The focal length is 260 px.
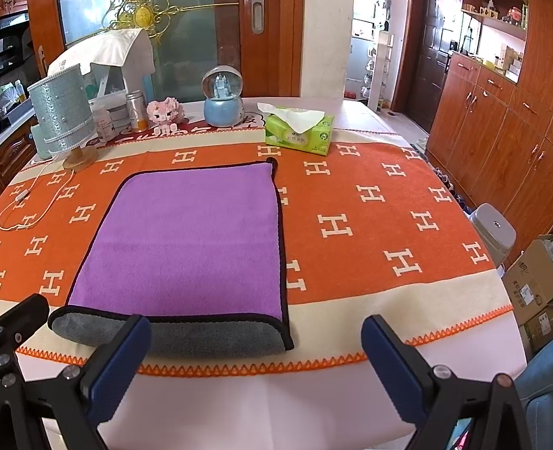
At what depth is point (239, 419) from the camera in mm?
196

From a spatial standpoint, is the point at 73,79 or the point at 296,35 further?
the point at 296,35

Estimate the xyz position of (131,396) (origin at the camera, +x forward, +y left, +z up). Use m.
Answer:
(0.196, 0.149, -0.178)

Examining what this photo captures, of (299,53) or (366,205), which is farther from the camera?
(299,53)

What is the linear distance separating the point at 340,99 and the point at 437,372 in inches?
35.81

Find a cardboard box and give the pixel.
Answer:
(543, 277)

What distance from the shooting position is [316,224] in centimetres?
38.1

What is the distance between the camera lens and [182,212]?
0.38 meters

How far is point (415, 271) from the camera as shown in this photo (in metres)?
0.33

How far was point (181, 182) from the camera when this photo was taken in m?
0.43

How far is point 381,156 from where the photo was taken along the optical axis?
1.777 feet

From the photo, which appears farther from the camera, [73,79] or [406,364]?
[73,79]

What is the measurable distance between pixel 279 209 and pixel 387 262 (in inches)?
6.91

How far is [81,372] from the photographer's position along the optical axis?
5.8cm

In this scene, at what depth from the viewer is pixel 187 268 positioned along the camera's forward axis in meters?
0.31

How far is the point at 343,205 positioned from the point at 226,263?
0.21m

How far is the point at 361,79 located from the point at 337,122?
286.2 cm

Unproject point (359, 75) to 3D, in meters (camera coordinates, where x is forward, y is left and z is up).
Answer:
(2.803, -1.087, 1.909)
